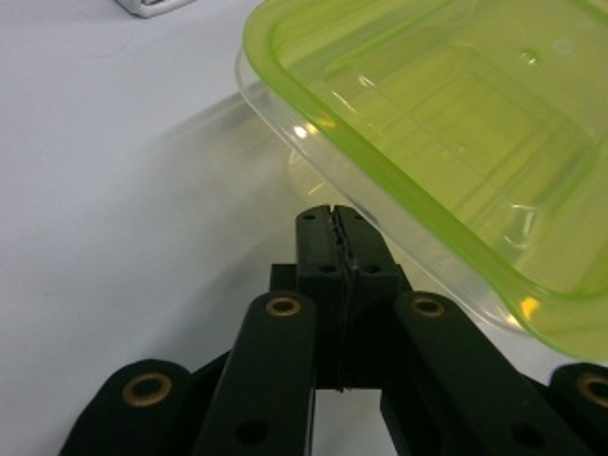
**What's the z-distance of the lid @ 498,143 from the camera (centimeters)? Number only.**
16.8

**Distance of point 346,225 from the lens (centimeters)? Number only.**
9.4

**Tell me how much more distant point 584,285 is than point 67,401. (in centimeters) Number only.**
4.0

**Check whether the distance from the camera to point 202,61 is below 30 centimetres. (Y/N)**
Y

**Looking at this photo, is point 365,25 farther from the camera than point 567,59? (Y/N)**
N

